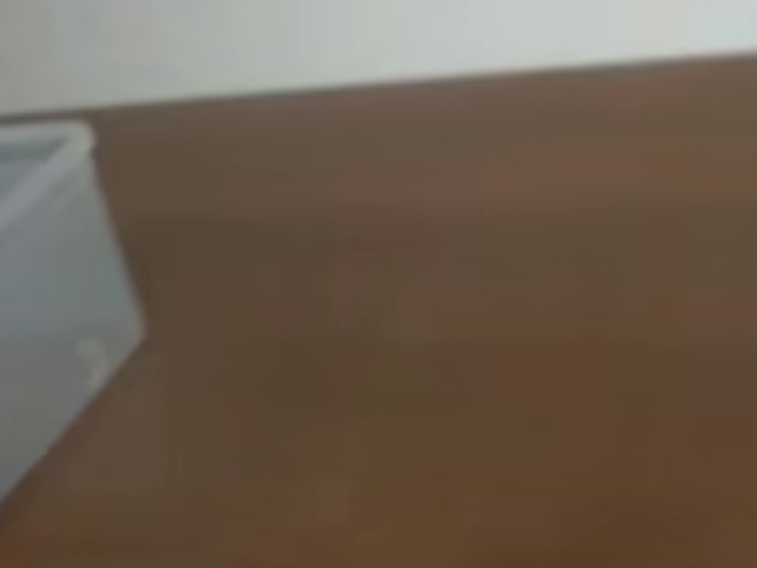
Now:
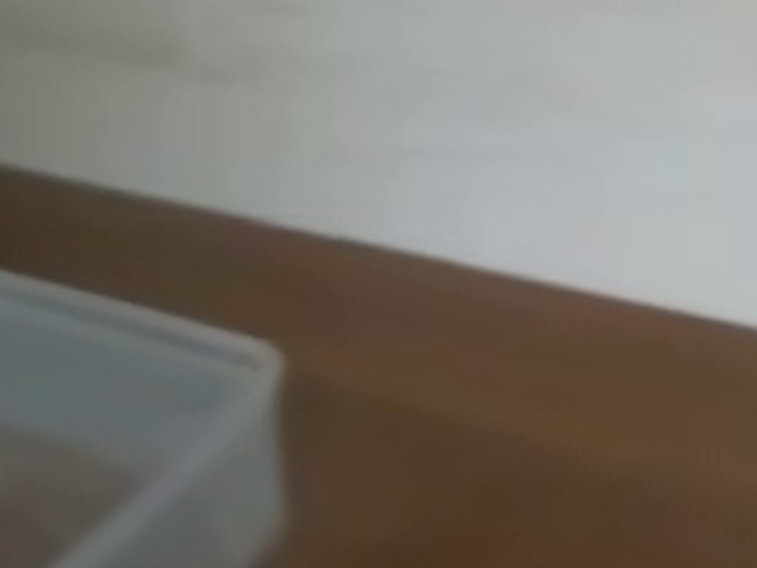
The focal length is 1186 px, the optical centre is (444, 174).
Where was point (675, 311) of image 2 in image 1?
[549, 68]
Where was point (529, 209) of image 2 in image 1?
[375, 0]
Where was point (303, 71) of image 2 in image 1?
out of view
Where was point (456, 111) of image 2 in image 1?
out of view
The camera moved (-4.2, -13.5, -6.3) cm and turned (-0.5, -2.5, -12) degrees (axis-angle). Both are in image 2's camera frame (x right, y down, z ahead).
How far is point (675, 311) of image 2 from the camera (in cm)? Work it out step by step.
In image 1: (549, 68)
Lens distortion: small
With the camera's turn undone = (549, 68) rotated by (0.5, 2.5, 12) degrees = (622, 87)
Shift in y = 87 - 311 = -224 px
Pixels from centre = 87 - 174 = -87 px
Depth = (focal length * move down - pixels from centre * move ahead) / shift = (1186 * (-13.5) - (-87) * (-6.3)) / (-224) = (-16011 - 548.1) / (-224) = -16559.1 / (-224) = 73.9 cm
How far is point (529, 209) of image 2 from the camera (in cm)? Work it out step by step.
In image 1: (375, 0)
Lens distortion: small
With the camera's turn undone = (375, 0) rotated by (0.5, 2.5, 12) degrees = (465, -16)
Shift in y = -16 - 209 = -225 px
Pixels from centre = -16 - 174 = -190 px
Depth = (focal length * move down - pixels from centre * move ahead) / shift = (1186 * (-13.5) - (-190) * (-6.3)) / (-225) = (-16011 - 1197) / (-225) = -17208 / (-225) = 76.5 cm
